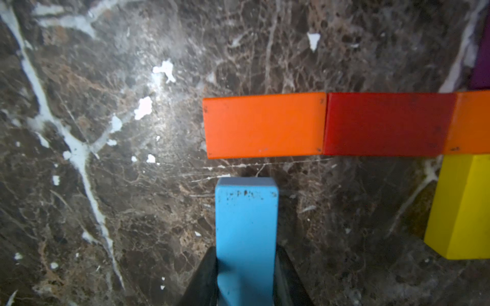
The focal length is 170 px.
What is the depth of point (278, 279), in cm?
7.6
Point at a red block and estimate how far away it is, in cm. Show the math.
Location: (378, 124)
Opposite edges: (389, 93), (389, 155)
Apparent size = 155 − 93 = 62 px
Actual size ≈ 2.9 cm
Distance from the camera = focal length × actual size / apparent size = 170 × 2.9 / 62 = 8.0 cm
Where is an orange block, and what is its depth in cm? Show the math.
Location: (271, 124)
Opposite edges: (205, 129), (324, 123)
Apparent size = √((324 − 205)² + (129 − 123)²) = 119 px
Actual size ≈ 6.0 cm
Distance from the camera = focal length × actual size / apparent size = 170 × 6.0 / 119 = 8.6 cm
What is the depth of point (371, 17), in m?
0.086
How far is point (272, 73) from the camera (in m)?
0.094
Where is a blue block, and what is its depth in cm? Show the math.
Location: (247, 196)
Opposite edges: (216, 241), (275, 241)
Apparent size = 275 − 216 = 59 px
Actual size ≈ 2.8 cm
Distance from the camera = focal length × actual size / apparent size = 170 × 2.8 / 59 = 8.1 cm
